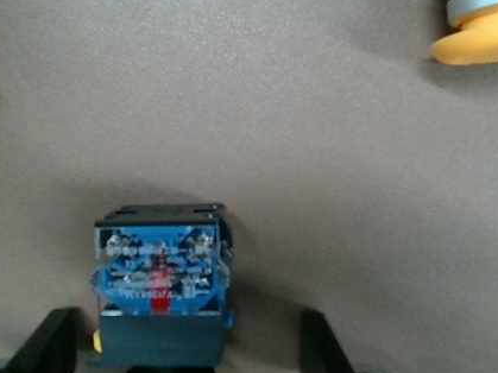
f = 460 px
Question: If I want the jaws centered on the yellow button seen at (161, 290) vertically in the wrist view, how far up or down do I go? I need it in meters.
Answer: Up: 0.033 m.

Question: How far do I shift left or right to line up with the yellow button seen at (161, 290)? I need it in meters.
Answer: Left: 0.005 m.

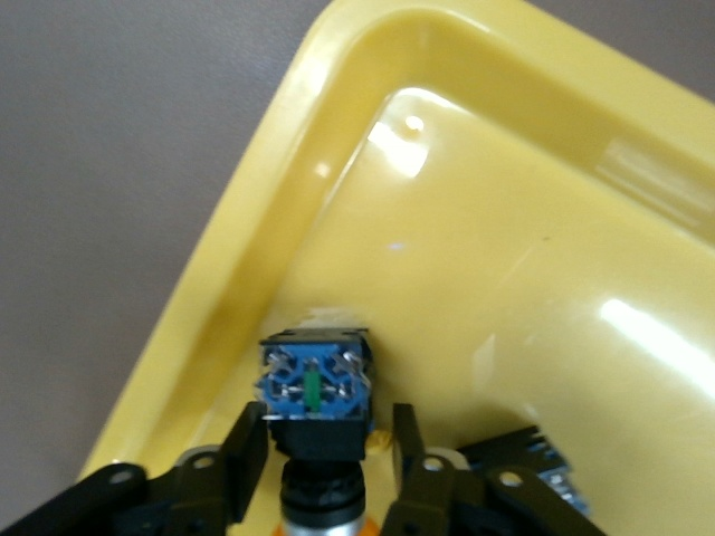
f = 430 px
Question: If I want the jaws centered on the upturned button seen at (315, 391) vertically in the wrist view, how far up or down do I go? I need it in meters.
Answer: Up: 0.025 m.

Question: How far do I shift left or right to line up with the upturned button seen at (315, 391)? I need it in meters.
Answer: Left: 0.003 m.

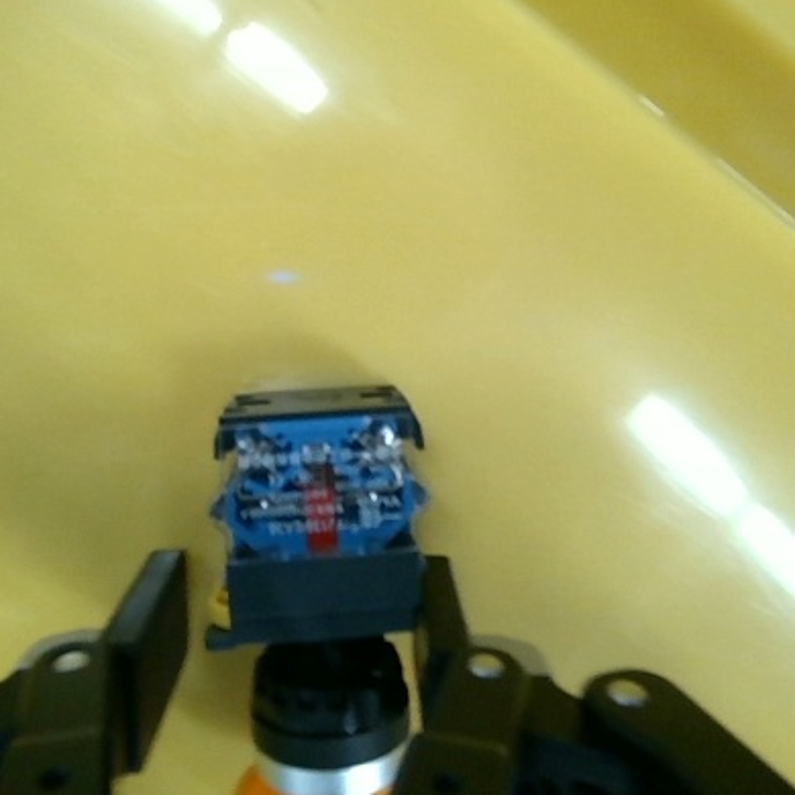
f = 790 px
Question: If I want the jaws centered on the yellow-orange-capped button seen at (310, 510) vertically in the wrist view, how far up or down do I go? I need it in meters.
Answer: Up: 0.030 m.

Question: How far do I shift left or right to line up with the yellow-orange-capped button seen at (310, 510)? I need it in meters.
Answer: Right: 0.003 m.

